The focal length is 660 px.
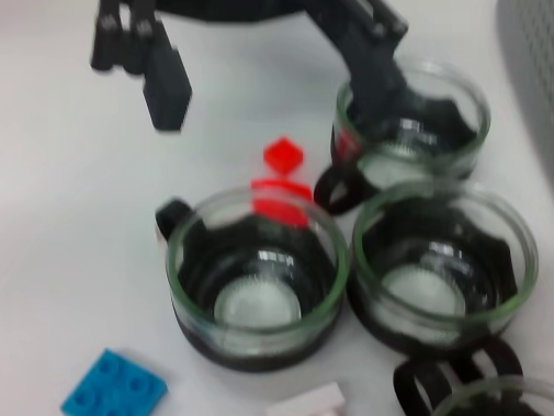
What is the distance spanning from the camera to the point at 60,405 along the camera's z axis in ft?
0.932

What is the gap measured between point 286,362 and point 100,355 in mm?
86

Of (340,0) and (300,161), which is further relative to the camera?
(300,161)

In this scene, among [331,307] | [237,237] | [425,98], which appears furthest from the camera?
[425,98]

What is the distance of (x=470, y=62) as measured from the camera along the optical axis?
1.407ft

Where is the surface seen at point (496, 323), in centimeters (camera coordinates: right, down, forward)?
(8.7, 4.6, 26.8)

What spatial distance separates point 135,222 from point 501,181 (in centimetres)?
19.9

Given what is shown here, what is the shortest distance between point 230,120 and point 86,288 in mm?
134

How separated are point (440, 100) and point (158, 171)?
160 millimetres

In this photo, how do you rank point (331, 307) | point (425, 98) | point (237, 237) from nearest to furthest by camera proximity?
point (331, 307) → point (237, 237) → point (425, 98)

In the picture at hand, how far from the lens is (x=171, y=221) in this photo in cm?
30.7

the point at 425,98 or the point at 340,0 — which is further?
the point at 425,98

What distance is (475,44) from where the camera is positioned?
0.440 m

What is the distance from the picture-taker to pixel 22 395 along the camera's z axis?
0.939 feet

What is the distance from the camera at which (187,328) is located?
279 millimetres

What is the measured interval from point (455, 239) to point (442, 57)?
0.161 meters

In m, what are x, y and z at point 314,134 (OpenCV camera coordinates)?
(0.022, -0.043, 0.388)

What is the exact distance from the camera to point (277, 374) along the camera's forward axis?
0.963 feet

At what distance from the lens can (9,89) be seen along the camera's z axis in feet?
1.340

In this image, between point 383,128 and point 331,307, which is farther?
point 383,128

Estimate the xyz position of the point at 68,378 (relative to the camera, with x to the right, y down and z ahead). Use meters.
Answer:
(-0.091, 0.075, 0.292)

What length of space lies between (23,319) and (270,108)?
0.185 m

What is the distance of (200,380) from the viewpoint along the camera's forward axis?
29.1 cm
